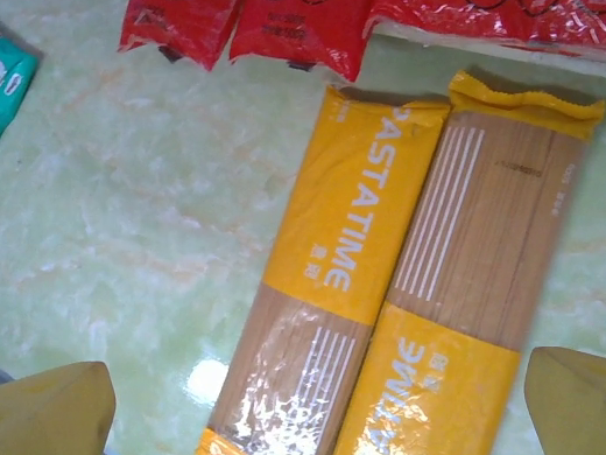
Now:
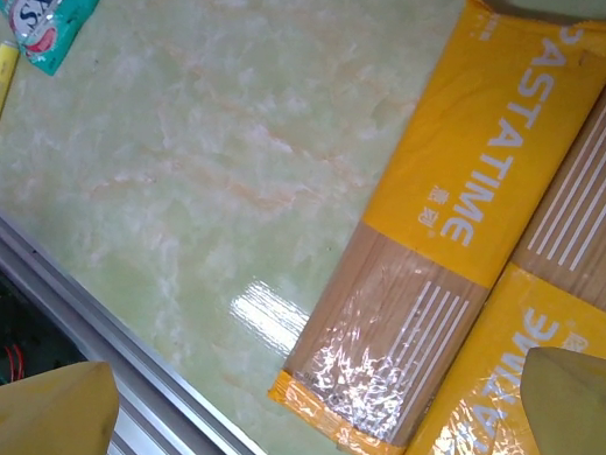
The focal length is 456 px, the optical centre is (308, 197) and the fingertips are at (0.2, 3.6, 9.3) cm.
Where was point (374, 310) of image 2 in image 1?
[278, 358]
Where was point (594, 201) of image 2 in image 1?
[437, 241]
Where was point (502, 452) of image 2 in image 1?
out of view
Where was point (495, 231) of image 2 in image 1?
[368, 276]
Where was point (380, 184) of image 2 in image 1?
[274, 247]
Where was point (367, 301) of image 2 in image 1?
[272, 351]
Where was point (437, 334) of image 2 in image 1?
[333, 371]
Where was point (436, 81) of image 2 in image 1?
[309, 156]
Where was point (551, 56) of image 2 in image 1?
[390, 130]
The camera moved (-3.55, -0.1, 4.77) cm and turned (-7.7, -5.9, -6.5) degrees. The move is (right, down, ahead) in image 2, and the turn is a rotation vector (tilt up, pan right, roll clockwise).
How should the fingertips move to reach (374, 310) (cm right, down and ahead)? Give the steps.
Same point in image 1: (278, 358)
Lens distortion: small
Without the rotation = (278, 358) rotated by (7.7, 5.9, 6.5) degrees = (311, 290)
Shift in x = 311 - 374 = -63 px
Pixels from centre = 311 - 308 = 3 px
Depth = (focal length * move right - pixels from centre * move ahead) / shift = (456 * (-3.55) - 3 * 4.77) / (-63) = (-1618.8 - 14.31) / (-63) = -1633.11 / (-63) = 25.9 cm
Right of the camera = (x - centre x) * depth / focal length = (374 - 308) * 25.9 / 456 = 3.7 cm
Down from the camera = (y - centre y) * depth / focal length = (310 - 197) * 25.9 / 456 = 6.4 cm
From the fingertips = (right, down, depth) - fingertips = (3.7, 6.4, 25.9) - (0.2, 3.6, 9.3) = (3.5, 2.8, 16.6) cm
Would the fingertips close on that exact spot? no
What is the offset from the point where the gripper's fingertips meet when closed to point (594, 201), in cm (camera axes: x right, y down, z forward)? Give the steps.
Same point in image 1: (437, 241)
Lens distortion: small
Without the rotation = (437, 241) rotated by (7.7, 5.9, 6.5) degrees = (486, 198)
Shift in x = 486 - 594 = -108 px
Pixels from centre = 486 - 308 = 178 px
Depth = (focal length * move right - pixels from centre * move ahead) / shift = (456 * (-3.55) - 178 * 4.77) / (-108) = (-1618.8 - 849.06) / (-108) = -2467.86 / (-108) = 22.9 cm
Right of the camera ≈ 14.6 cm
Down from the camera ≈ 0.2 cm
From the fingertips = (right, down, depth) - fingertips = (14.6, 0.2, 22.9) - (0.2, 3.6, 9.3) = (14.4, -3.4, 13.6) cm
Would the fingertips close on that exact spot? no
